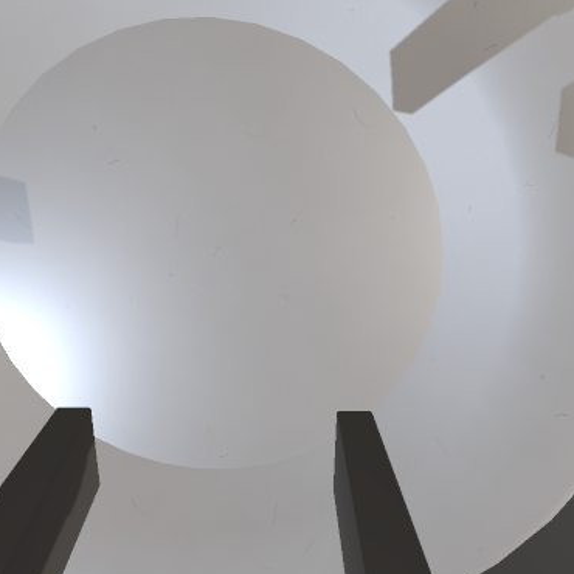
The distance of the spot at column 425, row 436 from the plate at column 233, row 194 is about 9.3 cm.
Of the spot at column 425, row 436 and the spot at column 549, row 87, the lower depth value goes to the spot at column 549, row 87.
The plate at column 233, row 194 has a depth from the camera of 15.6 cm.
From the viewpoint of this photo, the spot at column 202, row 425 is 18.2 cm away.
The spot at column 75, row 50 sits 14.2 cm from the camera.
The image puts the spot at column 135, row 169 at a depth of 15.3 cm.
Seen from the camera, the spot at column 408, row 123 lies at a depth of 14.9 cm.
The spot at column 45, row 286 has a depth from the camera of 16.5 cm.
